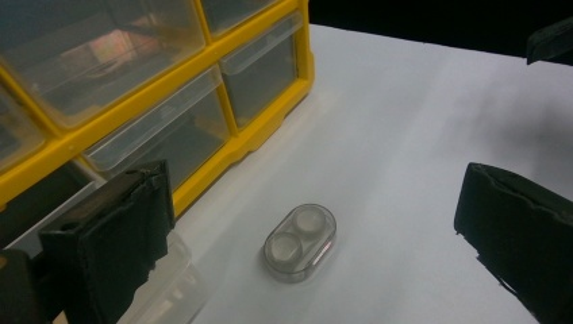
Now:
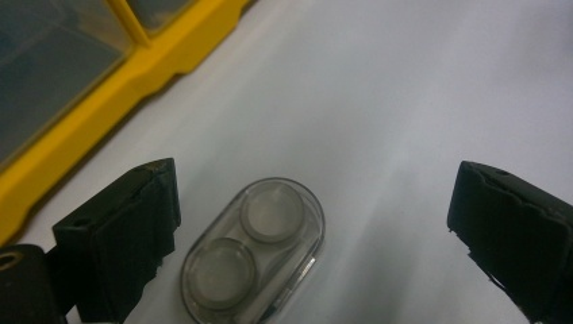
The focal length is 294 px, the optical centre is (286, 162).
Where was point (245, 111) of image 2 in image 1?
[288, 172]
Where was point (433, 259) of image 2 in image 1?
[394, 248]
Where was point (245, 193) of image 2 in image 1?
[294, 211]
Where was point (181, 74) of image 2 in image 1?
[250, 152]
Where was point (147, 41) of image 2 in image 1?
[237, 133]
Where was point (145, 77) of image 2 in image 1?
[235, 153]
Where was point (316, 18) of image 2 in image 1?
[328, 120]
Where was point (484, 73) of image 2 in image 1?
[425, 152]
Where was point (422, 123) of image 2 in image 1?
[389, 179]
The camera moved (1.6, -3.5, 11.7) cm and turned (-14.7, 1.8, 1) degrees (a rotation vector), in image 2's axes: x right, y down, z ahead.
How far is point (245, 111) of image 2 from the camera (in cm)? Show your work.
Match in image 1: (288, 172)
Lens distortion: small
Corrected for the turn = (288, 172) rotated by (14.7, -1.8, -1) degrees = (278, 95)
Shift in x = 278 - 245 = 33 px
Pixels from centre = 278 - 286 = -8 px
Depth = (focal length · move right - pixels from centre · move ahead) / shift = (294 · 1.6 - (-8) · 11.7) / 33 = (470.4 - (-93.6)) / 33 = 564 / 33 = 17.1 cm
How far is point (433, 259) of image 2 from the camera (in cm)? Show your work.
Match in image 1: (394, 248)
Lens distortion: small
Corrected for the turn = (394, 248) rotated by (14.7, -1.8, -1) degrees = (380, 168)
Shift in y = 168 - 259 = -91 px
Pixels from centre = 168 - 162 = 6 px
Depth = (focal length · move down - pixels from centre · move ahead) / shift = (294 · (-3.5) - 6 · 11.7) / (-91) = (-1029 - 70.2) / (-91) = -1099.2 / (-91) = 12.1 cm
